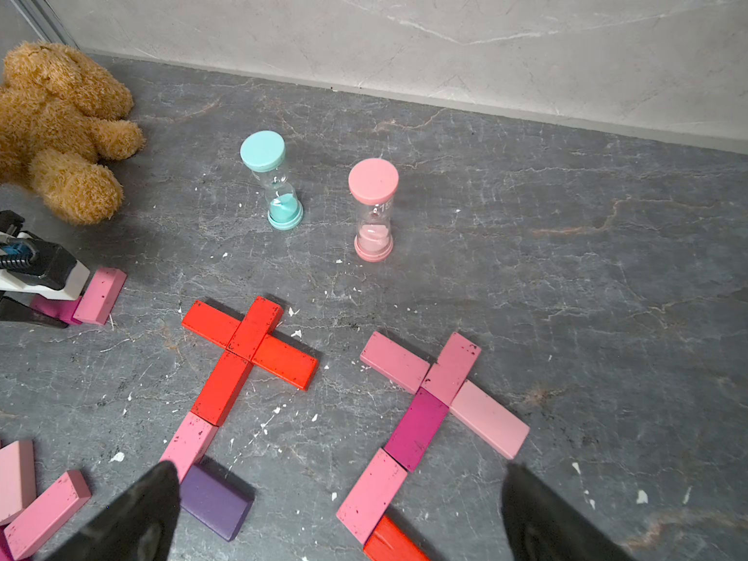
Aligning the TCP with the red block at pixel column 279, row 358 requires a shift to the left.
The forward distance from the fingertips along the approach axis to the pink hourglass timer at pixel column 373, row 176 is 24 centimetres.
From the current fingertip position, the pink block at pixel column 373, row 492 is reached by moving 2 centimetres to the right, 17 centimetres down and 11 centimetres forward.
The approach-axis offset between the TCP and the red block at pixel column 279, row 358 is 19 centimetres.
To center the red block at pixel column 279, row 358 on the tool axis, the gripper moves 7 centimetres to the left and 11 centimetres down.
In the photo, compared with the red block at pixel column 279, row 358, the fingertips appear lower.
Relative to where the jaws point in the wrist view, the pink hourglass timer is 4 centimetres up.
